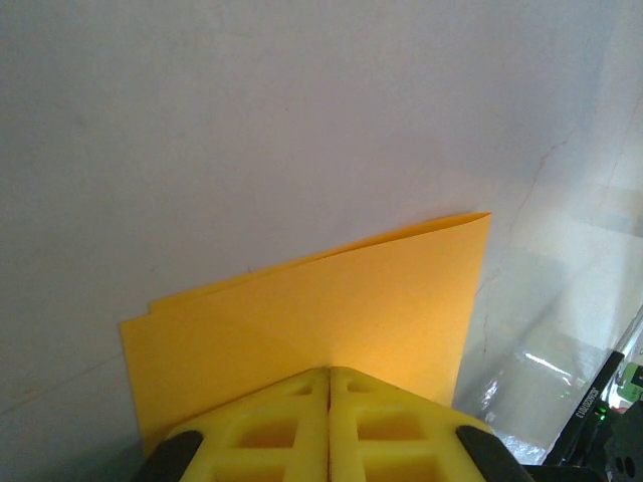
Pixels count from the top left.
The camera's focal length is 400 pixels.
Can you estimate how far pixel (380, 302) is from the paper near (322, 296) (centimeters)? about 2.1 centimeters
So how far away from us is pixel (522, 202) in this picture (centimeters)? about 14.4 centimeters
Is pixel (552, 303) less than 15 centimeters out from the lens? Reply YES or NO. NO
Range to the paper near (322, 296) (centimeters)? about 8.4 centimeters
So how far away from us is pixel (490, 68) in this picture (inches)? about 4.1 inches
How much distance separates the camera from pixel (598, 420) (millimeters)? about 362 millimeters
